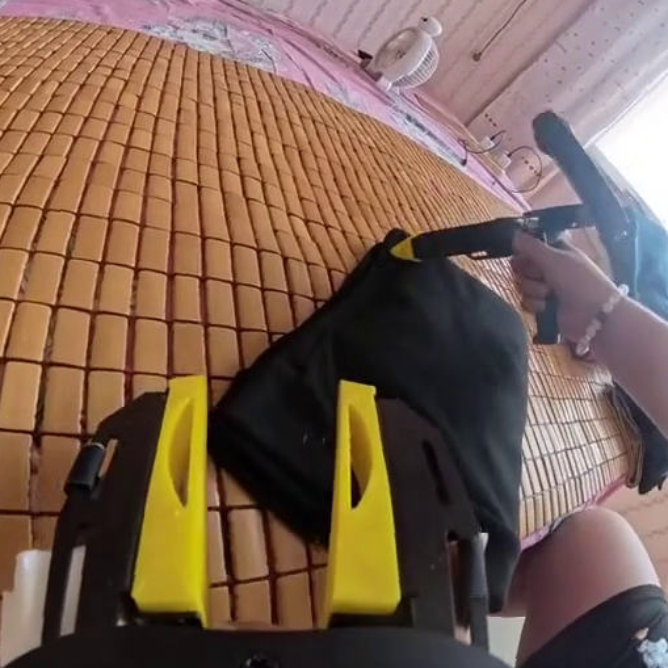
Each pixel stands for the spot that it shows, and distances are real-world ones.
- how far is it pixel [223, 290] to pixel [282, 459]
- 13.8 centimeters
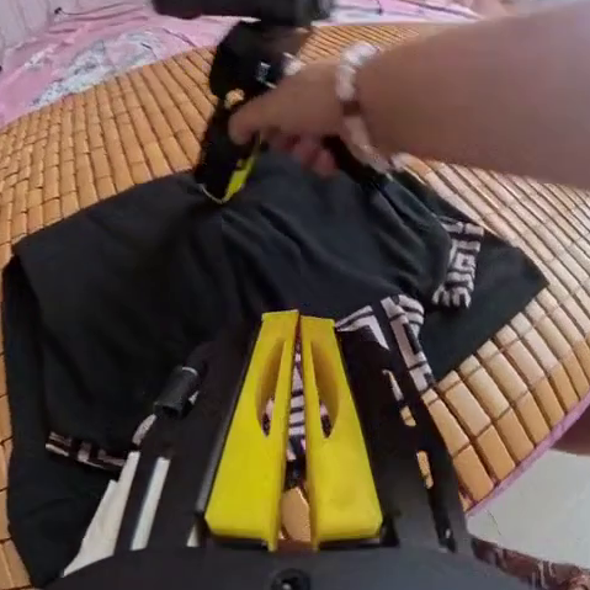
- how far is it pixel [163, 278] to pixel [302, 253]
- 12.5 centimeters
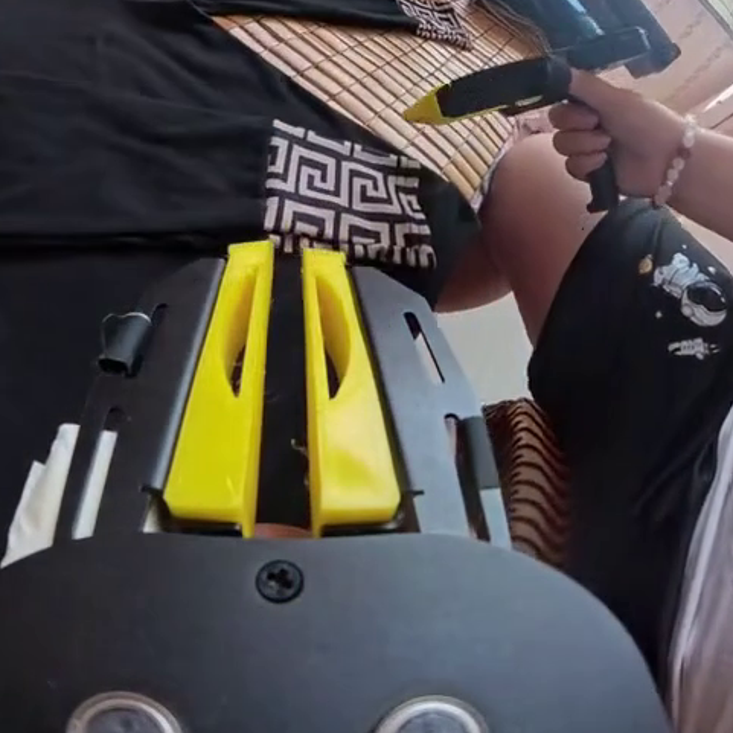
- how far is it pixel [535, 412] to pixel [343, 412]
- 33.4 centimeters
